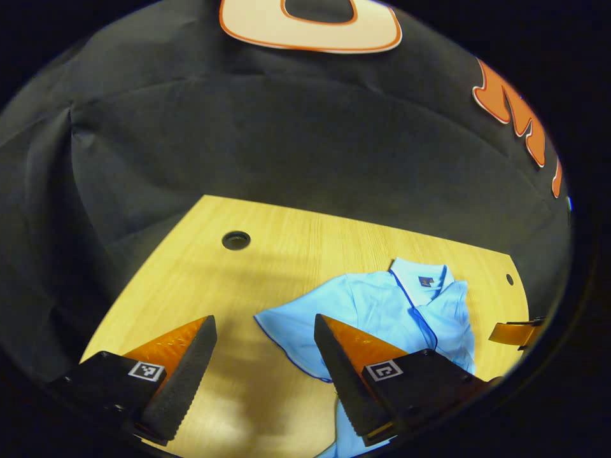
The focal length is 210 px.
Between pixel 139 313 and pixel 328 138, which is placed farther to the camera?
pixel 328 138

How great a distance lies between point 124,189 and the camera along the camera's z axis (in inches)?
11.68

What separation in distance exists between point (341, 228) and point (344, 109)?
27.0 centimetres

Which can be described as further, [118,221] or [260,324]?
[118,221]

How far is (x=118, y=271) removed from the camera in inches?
13.10

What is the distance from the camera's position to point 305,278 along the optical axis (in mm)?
318

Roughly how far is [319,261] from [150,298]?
0.288 m

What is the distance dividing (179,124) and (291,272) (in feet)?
1.256

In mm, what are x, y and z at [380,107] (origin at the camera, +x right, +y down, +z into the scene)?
(133, -216, 256)

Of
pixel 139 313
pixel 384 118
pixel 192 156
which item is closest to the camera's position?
pixel 139 313

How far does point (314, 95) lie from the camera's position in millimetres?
260

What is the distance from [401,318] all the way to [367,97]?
385 millimetres

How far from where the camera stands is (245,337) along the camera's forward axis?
221mm

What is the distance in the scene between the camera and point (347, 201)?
1.358ft

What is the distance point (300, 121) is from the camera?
300 millimetres

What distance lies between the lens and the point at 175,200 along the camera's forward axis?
1.316 feet

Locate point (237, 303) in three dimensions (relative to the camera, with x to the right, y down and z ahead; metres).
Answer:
(-0.094, 0.121, 0.261)
